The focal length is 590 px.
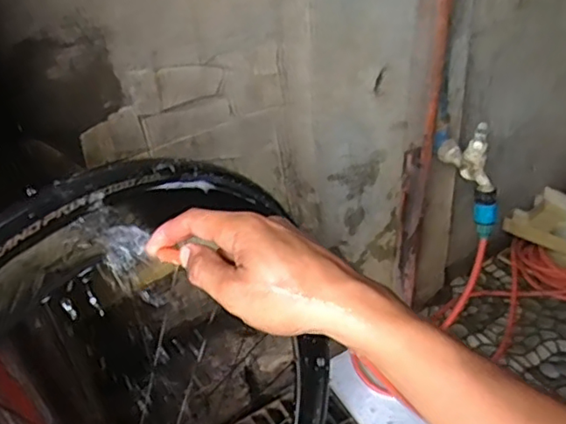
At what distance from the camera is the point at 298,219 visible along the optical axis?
99.5 cm

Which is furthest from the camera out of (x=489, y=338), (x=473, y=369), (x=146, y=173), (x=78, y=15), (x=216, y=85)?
(x=489, y=338)

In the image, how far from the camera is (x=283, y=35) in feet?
2.651

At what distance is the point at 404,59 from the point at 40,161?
1.680 feet

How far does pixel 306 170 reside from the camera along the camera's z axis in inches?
35.60

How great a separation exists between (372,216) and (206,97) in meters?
0.352

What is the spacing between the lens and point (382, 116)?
897 millimetres

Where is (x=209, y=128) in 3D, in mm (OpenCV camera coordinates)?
(-102, -117, 835)

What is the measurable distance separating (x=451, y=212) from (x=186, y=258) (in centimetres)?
80.7

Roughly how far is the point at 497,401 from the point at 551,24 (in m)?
0.937

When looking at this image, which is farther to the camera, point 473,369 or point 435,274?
point 435,274

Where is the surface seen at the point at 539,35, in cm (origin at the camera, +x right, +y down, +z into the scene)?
(46.8, -32.3, 108.4)

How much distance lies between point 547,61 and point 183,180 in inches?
34.84

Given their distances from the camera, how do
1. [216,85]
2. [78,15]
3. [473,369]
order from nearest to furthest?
1. [473,369]
2. [78,15]
3. [216,85]

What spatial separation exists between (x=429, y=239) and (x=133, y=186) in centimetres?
74.0

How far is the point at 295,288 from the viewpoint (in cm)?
36.7

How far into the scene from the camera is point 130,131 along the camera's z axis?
30.28 inches

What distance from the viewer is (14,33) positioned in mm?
637

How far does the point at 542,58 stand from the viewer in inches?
44.44

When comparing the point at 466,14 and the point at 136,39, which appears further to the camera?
the point at 466,14

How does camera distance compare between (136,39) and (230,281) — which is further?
(136,39)

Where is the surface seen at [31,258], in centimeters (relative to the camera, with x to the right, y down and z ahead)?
(-18.0, 3.3, 42.8)

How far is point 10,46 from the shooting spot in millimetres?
641
